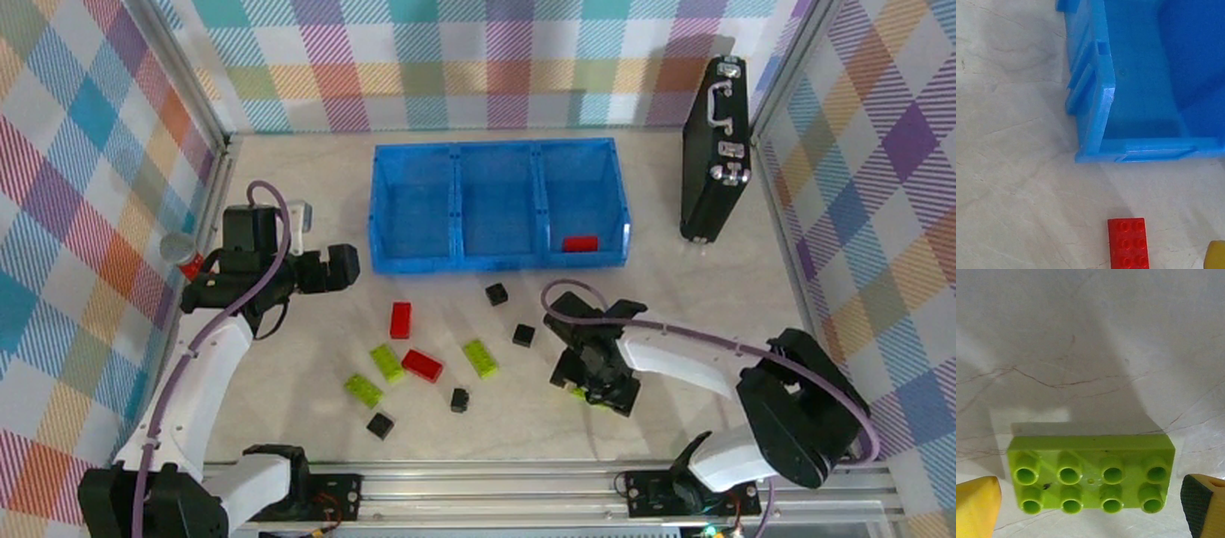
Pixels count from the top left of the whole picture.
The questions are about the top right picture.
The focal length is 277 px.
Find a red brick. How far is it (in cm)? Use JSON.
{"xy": [1127, 253], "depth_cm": 25.7}
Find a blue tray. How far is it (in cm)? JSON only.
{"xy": [1145, 150], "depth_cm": 25.2}
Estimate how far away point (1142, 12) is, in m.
0.364
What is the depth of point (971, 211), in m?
0.256
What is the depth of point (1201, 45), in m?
0.290
